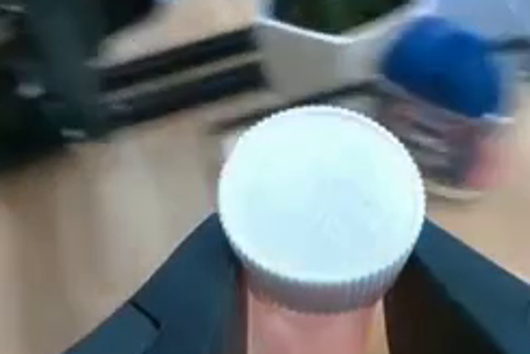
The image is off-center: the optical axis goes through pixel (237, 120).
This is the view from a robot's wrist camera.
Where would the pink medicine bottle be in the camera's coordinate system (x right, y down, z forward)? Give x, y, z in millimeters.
[8, 35, 111]
